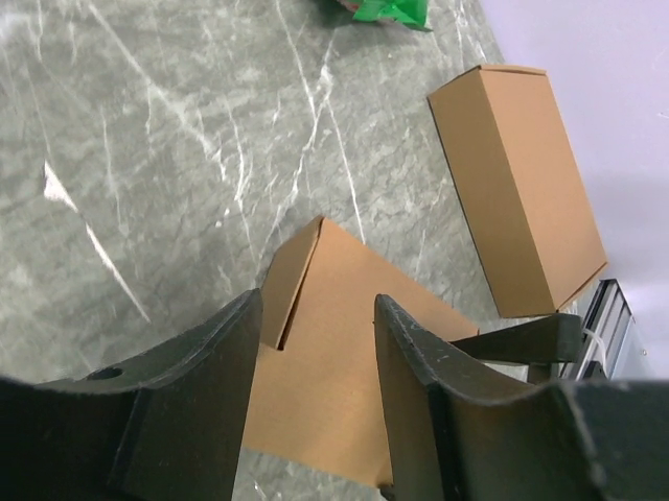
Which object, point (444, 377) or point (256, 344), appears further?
point (256, 344)

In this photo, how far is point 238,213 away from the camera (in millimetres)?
278

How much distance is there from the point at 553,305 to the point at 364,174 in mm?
232

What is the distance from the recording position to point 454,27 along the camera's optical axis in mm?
515

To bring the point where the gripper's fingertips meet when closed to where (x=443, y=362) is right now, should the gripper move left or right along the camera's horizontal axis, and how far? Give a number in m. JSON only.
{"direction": "right", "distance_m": 0.029}

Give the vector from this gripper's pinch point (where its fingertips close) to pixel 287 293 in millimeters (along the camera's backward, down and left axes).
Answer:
(-86, 6, 20)

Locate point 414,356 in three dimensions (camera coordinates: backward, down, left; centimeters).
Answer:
(-8.7, 2.2, -1.7)

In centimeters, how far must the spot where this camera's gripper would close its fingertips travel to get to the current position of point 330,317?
9.5

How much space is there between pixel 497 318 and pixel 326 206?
0.807ft

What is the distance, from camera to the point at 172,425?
70mm

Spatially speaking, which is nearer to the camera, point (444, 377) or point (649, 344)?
point (444, 377)

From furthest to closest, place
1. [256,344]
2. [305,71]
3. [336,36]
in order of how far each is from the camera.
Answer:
[336,36]
[305,71]
[256,344]

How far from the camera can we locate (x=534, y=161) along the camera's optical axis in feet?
1.433

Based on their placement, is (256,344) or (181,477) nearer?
(181,477)

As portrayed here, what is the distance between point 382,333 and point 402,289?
0.553ft

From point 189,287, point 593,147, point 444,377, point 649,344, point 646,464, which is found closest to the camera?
point 646,464

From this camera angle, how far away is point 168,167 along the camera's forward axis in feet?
0.834

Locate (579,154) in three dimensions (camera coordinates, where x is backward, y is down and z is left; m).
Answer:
(-0.621, -0.151, -0.378)

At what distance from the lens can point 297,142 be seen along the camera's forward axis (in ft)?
1.055

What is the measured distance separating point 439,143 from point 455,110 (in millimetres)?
37

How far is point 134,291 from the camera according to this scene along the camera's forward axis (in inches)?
9.01

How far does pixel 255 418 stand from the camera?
20.2cm

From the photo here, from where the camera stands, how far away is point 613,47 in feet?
1.755

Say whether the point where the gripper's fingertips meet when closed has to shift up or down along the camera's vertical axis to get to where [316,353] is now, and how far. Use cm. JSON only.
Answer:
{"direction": "down", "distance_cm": 3.9}

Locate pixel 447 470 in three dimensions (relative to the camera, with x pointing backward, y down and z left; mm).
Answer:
(-61, 33, -17)

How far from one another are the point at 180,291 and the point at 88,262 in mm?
51

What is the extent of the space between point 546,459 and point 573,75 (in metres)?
0.686
